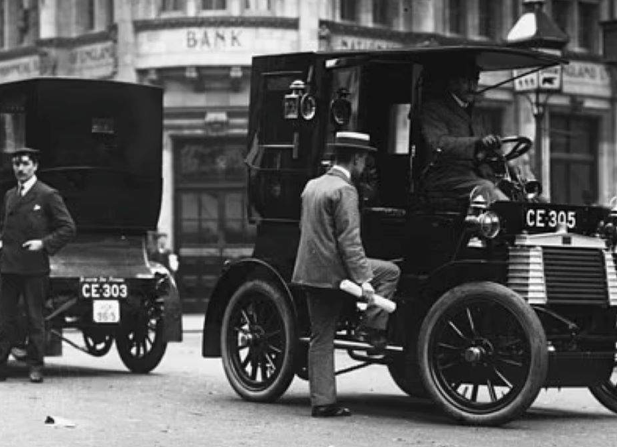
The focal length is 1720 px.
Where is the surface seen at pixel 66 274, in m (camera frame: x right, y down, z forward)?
(-2.28, 0.48, 16.15)

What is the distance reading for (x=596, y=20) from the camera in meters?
41.7

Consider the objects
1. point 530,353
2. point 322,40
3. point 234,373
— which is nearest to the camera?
point 530,353

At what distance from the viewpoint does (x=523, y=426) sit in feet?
38.8

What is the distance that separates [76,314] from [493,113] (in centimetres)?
2533

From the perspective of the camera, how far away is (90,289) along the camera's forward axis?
16067 millimetres

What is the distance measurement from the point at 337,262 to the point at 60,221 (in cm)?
422

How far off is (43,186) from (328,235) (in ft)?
14.3

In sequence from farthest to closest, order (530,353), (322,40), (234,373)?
(322,40) → (234,373) → (530,353)

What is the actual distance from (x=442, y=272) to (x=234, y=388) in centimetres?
233

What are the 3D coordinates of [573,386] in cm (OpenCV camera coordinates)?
(180, 111, 1176)

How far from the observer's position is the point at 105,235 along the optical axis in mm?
16819

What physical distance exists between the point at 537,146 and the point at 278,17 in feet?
54.7

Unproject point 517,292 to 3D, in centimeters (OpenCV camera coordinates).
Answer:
(142, 47, 1175)

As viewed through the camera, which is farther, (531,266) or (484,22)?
(484,22)

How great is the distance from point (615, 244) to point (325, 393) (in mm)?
2355

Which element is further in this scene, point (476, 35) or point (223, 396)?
point (476, 35)

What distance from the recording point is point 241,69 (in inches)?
1460

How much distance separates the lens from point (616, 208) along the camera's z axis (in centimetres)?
1244

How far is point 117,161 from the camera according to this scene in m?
17.0

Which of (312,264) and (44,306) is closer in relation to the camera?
(312,264)

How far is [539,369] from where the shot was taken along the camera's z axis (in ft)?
36.8

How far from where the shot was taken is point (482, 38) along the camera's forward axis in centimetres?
4023
